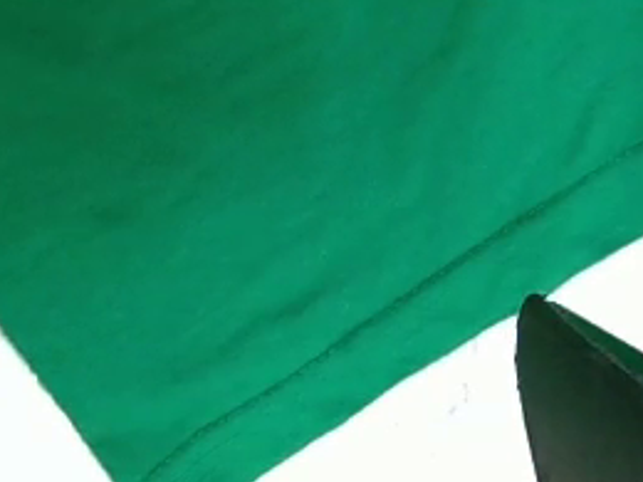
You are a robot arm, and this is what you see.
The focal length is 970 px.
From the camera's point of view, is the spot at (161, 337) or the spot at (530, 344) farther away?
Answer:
the spot at (161, 337)
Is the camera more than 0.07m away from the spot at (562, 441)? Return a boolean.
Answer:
true
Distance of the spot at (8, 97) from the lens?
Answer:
0.150m
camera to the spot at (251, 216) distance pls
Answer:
0.185m
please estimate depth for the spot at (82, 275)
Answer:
0.173m
